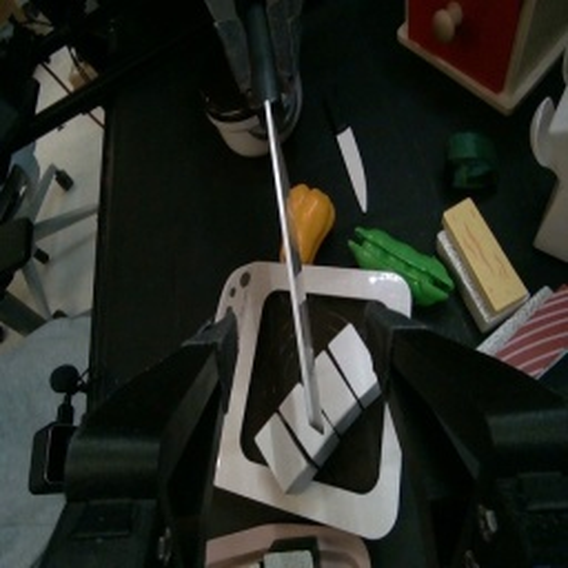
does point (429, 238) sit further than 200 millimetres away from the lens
Yes
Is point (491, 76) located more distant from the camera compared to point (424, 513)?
Yes
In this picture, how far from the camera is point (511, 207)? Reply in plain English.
From where the picture was taken, point (511, 207) is about 304 millimetres away.
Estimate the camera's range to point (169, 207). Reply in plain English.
Seen from the camera, point (169, 207) lies at a depth of 429 millimetres.
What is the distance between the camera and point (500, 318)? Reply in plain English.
Point (500, 318) has a depth from the camera of 269 millimetres.
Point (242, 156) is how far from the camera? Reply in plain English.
Point (242, 156) appears at a camera distance of 420 millimetres.
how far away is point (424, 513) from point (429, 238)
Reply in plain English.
The segment joining point (429, 238) and point (424, 513) has a length of 246 millimetres.
